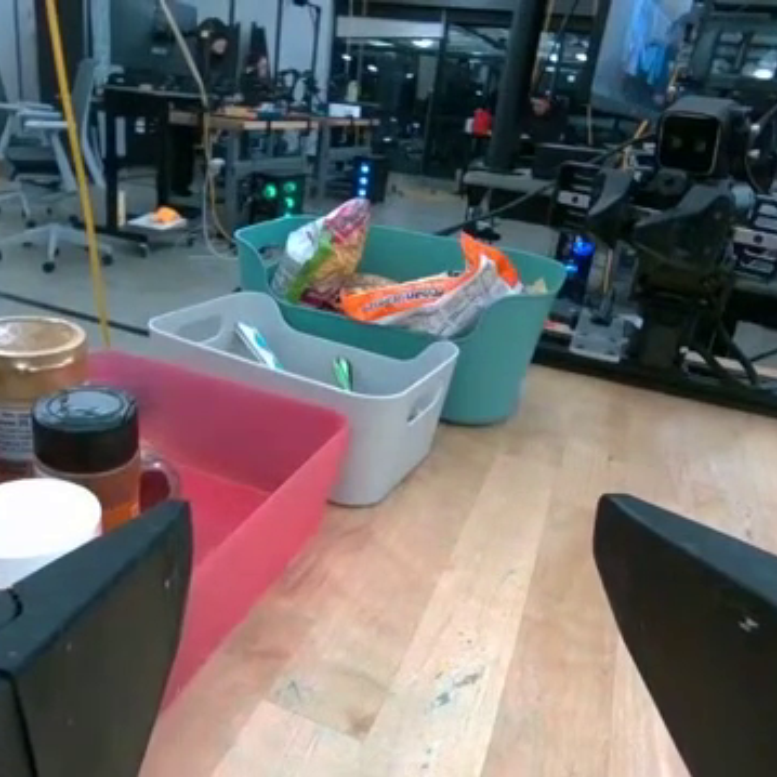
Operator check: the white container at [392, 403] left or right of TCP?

From what I can see, right.

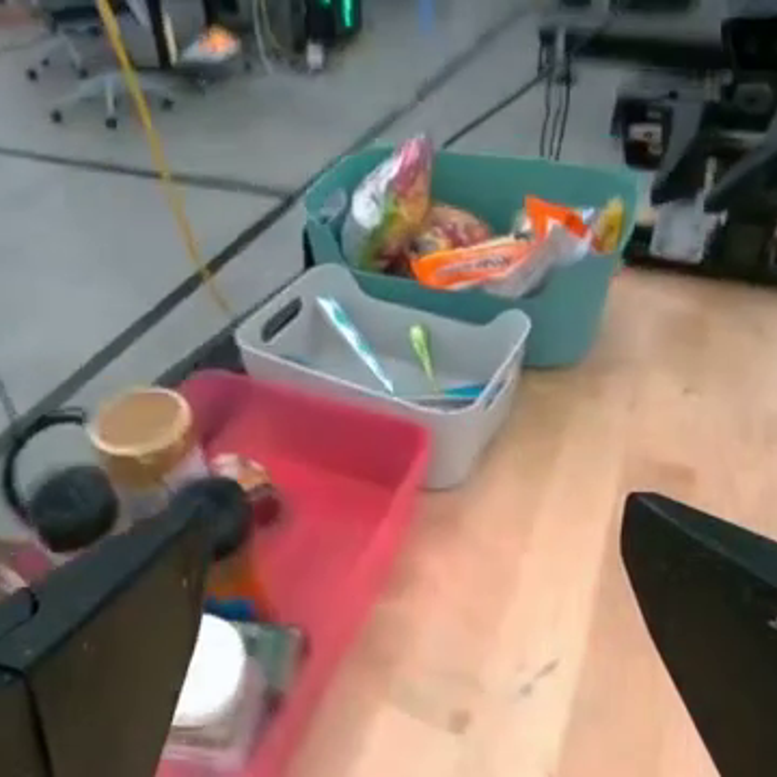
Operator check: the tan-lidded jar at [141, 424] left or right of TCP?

From what I can see, left.

